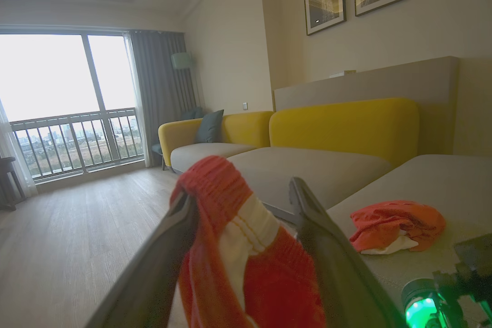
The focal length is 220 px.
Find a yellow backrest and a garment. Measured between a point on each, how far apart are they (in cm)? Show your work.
Yellow backrest: at (370, 126), depth: about 136.9 cm
Garment: at (386, 217), depth: about 51.3 cm
Offset in the image plane: about 53.3 cm
Depth offset = 136.9 - 51.3 = 85.6 cm
Straight-line distance = sqrt(offset in the image plane^2 + depth offset^2) = sqrt(53.3^2 + 85.6^2) = 100.8 cm
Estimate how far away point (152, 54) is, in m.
3.35
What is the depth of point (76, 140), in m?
3.16
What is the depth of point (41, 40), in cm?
282.2
